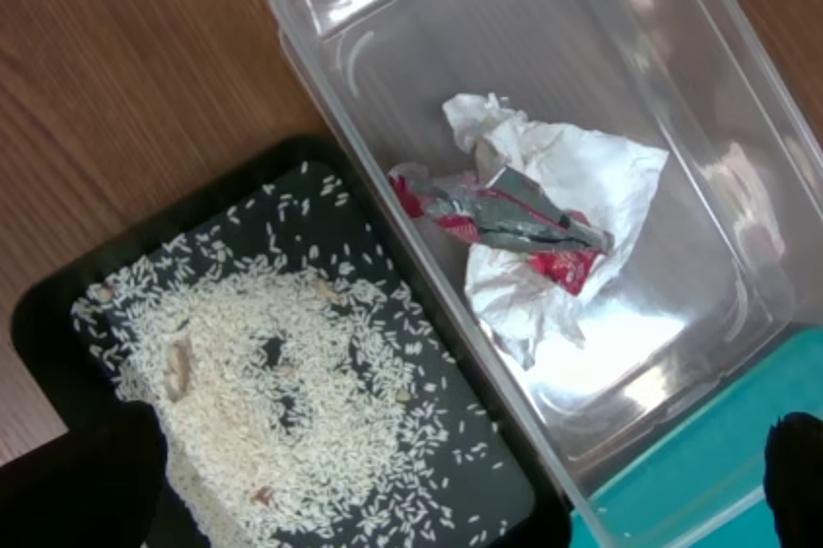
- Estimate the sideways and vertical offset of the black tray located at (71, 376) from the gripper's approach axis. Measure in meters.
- Shift 0.214 m to the left and 0.154 m down.
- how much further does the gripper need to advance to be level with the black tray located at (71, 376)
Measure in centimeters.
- It's 19.4 cm.
